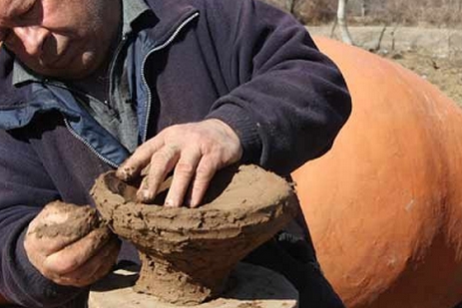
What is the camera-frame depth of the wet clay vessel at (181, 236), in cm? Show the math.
Edge pixels: (96, 209), (298, 200)
Actual size across the view ≈ 37.1 cm
Apparent size = √((298 - 96)² + (209 - 200)²) = 202 px
Focal length ≈ 790 px
Depth = focal length · actual size / apparent size = 790 · 37.1 / 202 = 145.1 cm
